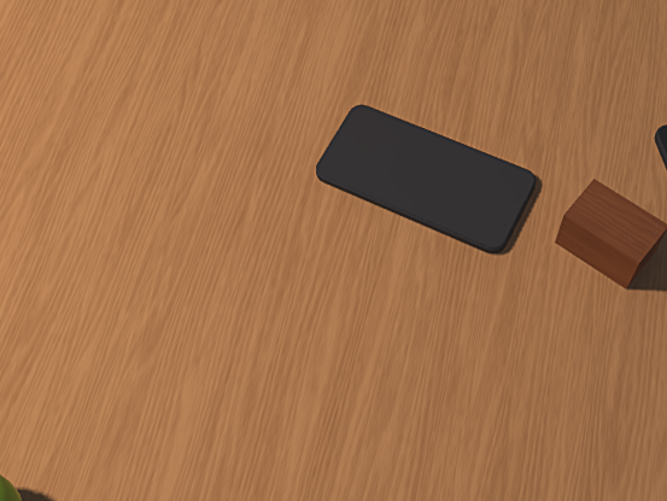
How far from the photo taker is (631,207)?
0.69 m

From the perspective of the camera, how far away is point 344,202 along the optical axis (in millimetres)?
745

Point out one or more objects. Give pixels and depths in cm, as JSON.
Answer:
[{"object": "phone", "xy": [427, 178], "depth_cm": 74.2}, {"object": "block", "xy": [610, 233], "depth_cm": 67.9}]

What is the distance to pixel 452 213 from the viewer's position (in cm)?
72.8

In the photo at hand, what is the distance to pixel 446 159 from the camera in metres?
0.75

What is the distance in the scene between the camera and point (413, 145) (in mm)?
755

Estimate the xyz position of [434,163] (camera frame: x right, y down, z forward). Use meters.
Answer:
(0.074, -0.064, 0.747)

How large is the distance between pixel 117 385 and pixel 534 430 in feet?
0.92

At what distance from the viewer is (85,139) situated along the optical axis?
78.1cm

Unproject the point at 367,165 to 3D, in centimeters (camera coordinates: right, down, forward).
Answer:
(2.5, -6.2, 74.9)

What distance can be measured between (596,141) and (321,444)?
305 millimetres

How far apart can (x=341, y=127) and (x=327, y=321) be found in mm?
156

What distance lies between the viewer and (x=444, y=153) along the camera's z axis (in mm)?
751

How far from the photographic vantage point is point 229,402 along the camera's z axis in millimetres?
680
